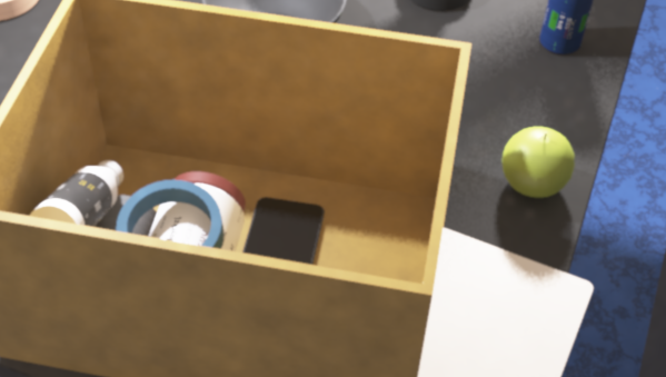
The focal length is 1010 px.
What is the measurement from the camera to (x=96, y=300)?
0.868 meters

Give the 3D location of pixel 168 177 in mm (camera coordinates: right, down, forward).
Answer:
(-185, -12, 1134)

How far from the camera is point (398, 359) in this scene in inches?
33.32

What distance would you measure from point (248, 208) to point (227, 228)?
15.6 cm

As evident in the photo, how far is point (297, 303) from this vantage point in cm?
81.3

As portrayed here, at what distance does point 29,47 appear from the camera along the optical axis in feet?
4.195

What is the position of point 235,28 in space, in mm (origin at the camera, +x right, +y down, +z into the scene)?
(-96, -158, 998)

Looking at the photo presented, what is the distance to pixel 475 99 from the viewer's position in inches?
48.80

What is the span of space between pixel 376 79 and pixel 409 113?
0.179 ft

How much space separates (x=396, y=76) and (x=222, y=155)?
0.242 metres

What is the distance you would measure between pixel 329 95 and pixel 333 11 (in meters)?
0.283

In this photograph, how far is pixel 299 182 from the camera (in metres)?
1.134

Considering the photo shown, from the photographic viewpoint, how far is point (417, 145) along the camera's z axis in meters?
1.070

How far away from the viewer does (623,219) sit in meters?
2.229

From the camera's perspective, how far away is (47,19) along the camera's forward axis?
131.6 cm

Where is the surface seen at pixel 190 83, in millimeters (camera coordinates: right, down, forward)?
(-150, -110, 1066)
